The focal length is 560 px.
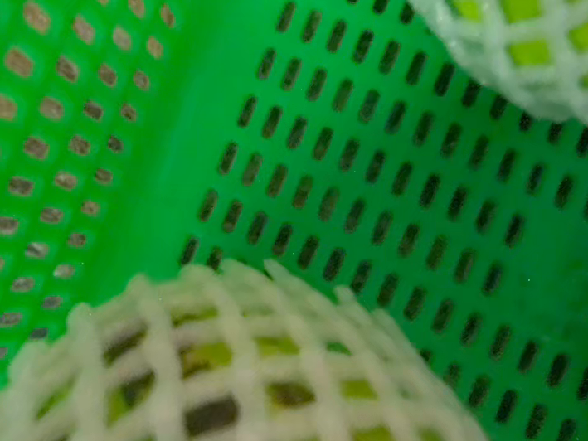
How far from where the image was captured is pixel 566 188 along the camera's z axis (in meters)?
0.138

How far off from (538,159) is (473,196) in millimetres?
15

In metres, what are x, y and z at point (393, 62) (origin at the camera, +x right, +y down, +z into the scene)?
(0.022, -0.035, 0.139)

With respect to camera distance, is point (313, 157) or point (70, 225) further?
point (313, 157)

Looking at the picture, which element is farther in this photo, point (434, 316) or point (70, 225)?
point (434, 316)

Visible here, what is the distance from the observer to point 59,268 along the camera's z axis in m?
0.118

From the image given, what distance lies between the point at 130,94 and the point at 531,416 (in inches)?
4.29

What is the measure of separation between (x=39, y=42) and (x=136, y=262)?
0.060m

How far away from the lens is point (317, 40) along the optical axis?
135 mm

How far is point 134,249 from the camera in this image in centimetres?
13.0

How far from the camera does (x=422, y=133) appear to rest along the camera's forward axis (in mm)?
137

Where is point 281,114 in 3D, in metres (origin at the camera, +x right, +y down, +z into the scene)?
(-0.004, -0.023, 0.134)

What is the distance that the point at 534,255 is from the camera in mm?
135

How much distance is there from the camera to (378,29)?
0.444ft

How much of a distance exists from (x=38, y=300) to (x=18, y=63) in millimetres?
50

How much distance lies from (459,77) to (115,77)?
77mm

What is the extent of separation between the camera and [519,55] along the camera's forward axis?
9.6 centimetres

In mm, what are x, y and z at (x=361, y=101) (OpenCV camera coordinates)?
(14, -26, 135)

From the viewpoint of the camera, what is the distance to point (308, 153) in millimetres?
134
